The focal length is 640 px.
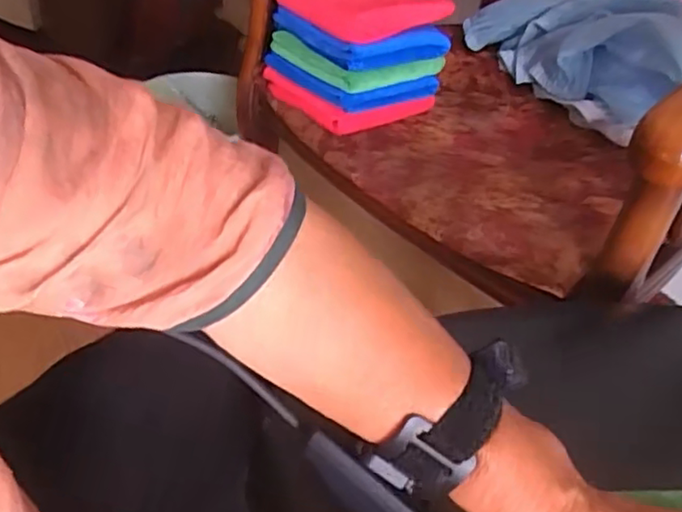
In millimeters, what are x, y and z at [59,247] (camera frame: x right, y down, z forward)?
(-106, -3, 236)

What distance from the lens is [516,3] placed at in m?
0.949

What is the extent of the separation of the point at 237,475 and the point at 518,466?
33.0cm

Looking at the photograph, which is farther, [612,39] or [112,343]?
[612,39]

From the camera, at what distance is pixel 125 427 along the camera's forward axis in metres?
0.534

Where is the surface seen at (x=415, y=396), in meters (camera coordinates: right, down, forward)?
(0.032, 0.060, 0.279)

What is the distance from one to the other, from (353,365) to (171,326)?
0.273 feet

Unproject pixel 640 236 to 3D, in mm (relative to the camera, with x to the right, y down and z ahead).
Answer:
(251, -17, 546)

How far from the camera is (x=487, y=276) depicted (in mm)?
682

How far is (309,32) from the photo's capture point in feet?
2.618

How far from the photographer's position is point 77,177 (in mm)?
221

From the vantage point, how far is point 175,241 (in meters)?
0.257

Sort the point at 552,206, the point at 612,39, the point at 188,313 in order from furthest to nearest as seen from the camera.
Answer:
1. the point at 612,39
2. the point at 552,206
3. the point at 188,313

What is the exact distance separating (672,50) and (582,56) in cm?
10.4

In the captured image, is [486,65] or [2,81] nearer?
[2,81]

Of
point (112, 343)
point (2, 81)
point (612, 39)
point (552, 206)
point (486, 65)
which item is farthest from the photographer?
point (486, 65)

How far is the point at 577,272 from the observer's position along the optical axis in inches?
24.61

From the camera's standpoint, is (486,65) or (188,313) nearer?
(188,313)

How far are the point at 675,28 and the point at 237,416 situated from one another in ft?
2.244

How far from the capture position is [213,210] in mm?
262

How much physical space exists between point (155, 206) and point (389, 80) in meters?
0.590

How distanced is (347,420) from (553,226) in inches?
17.44

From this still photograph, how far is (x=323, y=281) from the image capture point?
0.926ft
